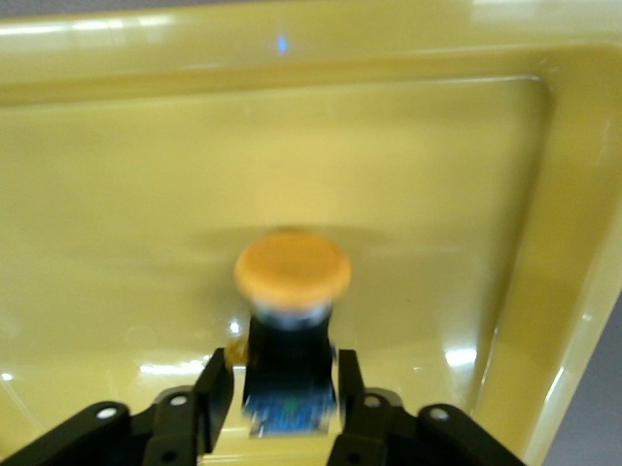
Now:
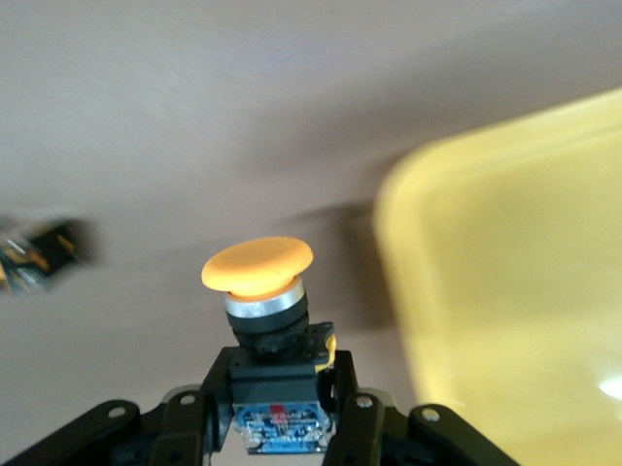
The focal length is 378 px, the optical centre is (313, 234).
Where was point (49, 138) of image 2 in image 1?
out of view
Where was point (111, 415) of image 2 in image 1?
on the gripper
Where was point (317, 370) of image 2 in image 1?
moved
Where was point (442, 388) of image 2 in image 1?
out of view
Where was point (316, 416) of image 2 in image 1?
moved
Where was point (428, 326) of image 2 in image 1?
out of view
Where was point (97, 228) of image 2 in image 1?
out of view
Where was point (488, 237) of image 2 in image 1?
out of view
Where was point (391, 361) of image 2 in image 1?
out of view
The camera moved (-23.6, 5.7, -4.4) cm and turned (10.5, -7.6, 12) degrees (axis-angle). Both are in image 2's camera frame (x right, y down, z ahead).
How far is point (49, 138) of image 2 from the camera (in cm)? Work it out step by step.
In image 1: out of view, so can't triangulate
Estimated depth ~ 19.4 cm
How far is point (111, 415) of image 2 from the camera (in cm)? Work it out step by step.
In image 1: it moves with the camera, so can't triangulate
Estimated depth ~ 10.7 cm
